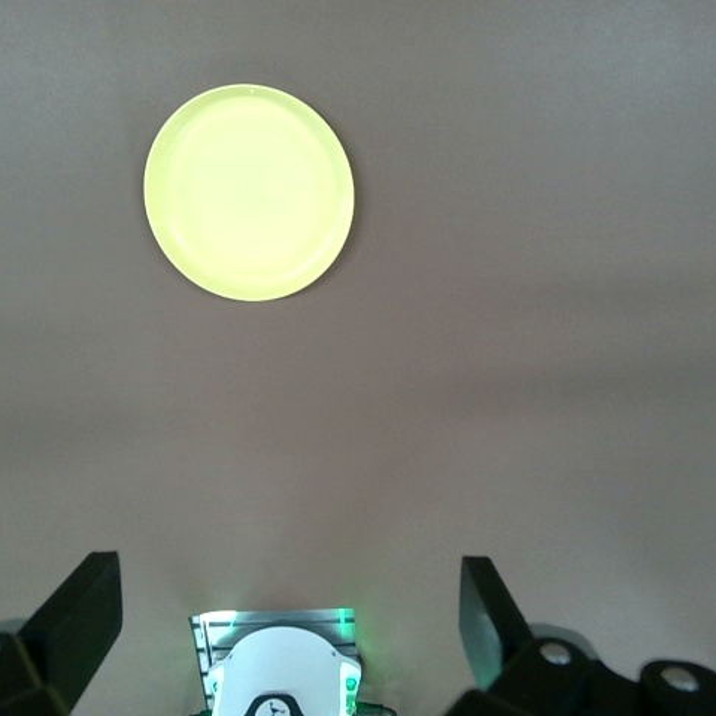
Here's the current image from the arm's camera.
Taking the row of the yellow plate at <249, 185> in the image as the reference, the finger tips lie below it.
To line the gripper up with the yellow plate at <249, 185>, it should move 62 mm left and 174 mm up.
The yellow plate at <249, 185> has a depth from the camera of 519 mm.
